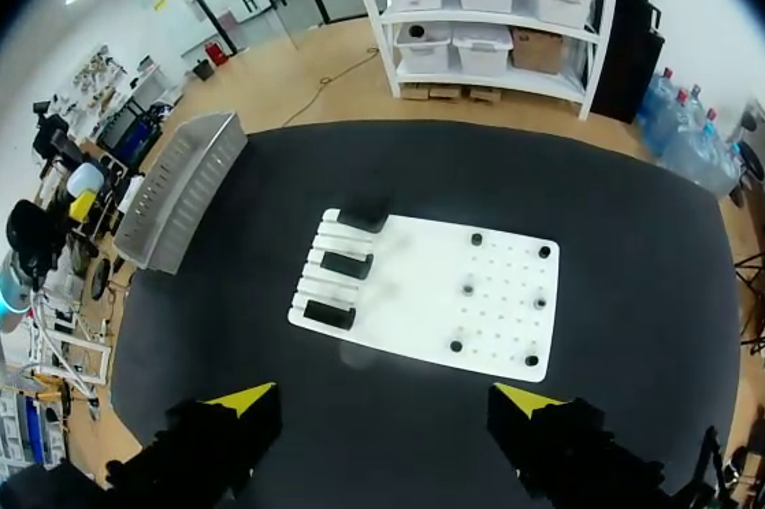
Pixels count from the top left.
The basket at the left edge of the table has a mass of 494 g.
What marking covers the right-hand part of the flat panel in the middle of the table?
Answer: A grid of small dots or holes
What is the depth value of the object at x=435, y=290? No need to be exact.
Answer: around 12 inches
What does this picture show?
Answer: A dark table in a workshop-like room holds a flat panel with black pieces and a slatted basket, with two yellow-tipped gripper parts at the bottom edge.
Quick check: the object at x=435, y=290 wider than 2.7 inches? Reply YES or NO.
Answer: YES
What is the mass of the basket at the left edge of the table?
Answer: The basket has a mass of 494 g.
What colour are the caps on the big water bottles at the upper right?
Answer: The caps are red and blue.
